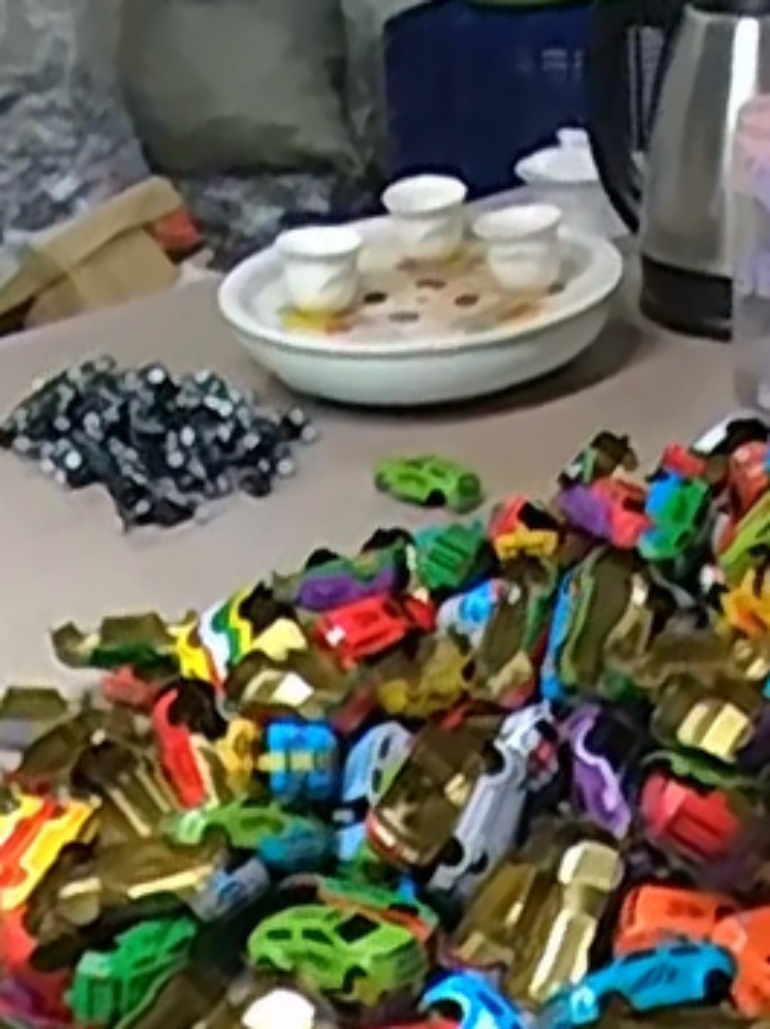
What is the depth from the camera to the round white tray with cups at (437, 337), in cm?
109.1
